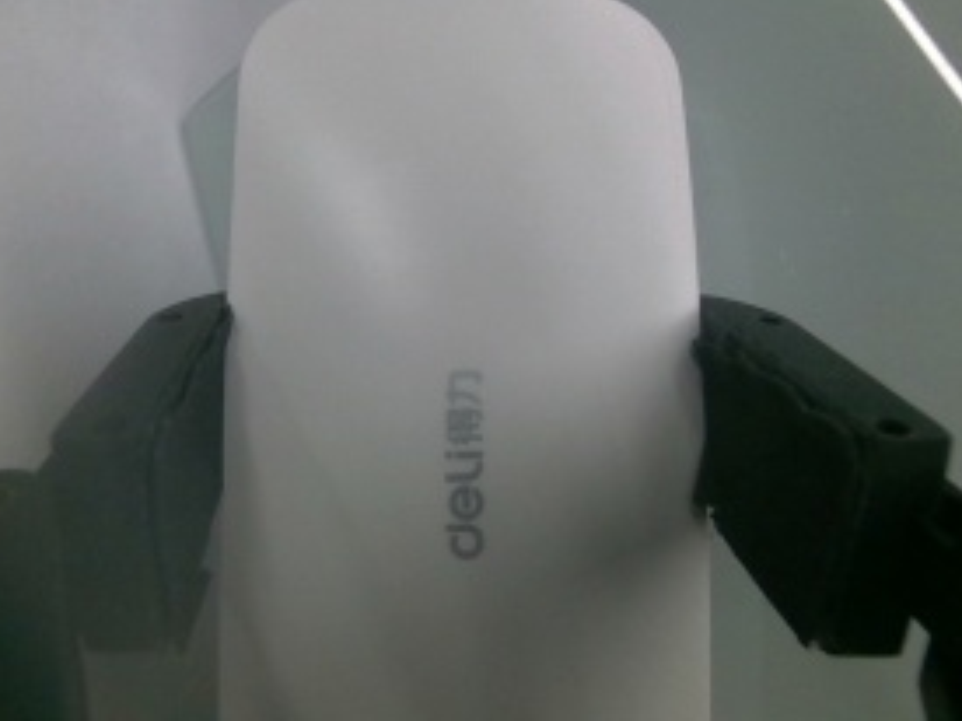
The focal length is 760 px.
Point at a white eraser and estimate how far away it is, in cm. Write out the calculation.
Position in the image: (467, 568)
Opposite edges: (229, 355), (687, 355)
Apparent size = 687 - 229 = 458 px
True size ≈ 5.0 cm
Distance = focal length * true size / apparent size = 760 * 5.0 / 458 = 8.3 cm
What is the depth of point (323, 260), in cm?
8.7
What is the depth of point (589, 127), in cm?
9.1
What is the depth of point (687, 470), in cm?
8.0
